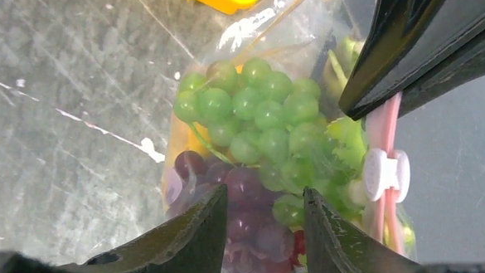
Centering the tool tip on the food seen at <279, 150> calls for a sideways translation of 0.6 cm right.
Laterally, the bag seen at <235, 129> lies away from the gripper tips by 1.5 cm left.
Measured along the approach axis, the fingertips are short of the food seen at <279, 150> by 1.8 cm.
